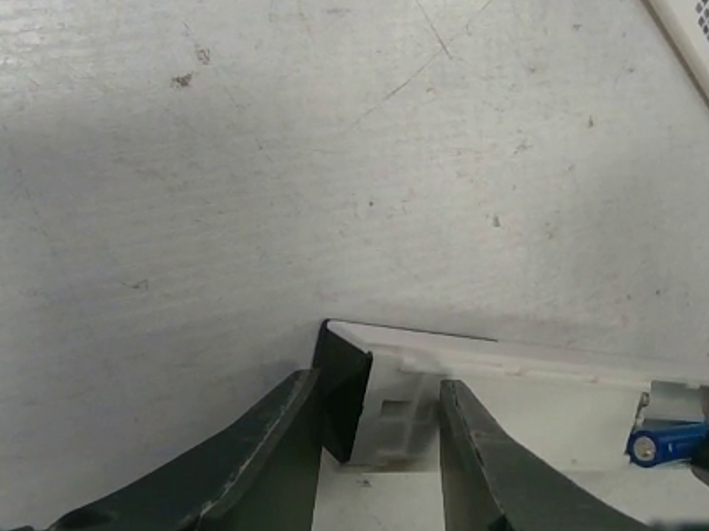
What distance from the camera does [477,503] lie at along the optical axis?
8.1cm

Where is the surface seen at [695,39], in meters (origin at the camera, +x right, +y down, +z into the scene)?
(0.096, -0.064, 0.191)

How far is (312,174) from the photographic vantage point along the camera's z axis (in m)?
0.152

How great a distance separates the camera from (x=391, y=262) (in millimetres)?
165

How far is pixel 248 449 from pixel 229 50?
81 mm

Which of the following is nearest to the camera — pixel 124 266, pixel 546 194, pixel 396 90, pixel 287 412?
pixel 287 412

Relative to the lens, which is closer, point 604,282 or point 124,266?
point 124,266

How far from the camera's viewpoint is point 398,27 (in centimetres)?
15.6

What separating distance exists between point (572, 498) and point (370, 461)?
76 millimetres

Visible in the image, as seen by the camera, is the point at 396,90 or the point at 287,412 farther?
the point at 396,90

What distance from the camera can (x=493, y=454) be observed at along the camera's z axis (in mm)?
95

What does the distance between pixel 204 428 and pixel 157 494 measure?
0.069 metres

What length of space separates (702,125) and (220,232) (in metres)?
0.152

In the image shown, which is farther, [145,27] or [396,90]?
[396,90]

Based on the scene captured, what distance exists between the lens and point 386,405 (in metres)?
0.146

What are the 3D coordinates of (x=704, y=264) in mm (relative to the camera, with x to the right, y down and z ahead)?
(115, 0, 219)

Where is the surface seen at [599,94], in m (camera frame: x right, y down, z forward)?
(0.066, -0.046, 0.186)

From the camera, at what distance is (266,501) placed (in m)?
0.092

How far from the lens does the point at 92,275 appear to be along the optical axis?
0.135 m

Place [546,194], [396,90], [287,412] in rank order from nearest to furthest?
[287,412], [396,90], [546,194]

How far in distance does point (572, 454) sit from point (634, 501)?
0.214ft

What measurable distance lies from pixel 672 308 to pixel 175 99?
0.164 meters

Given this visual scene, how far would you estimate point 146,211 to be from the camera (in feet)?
0.453
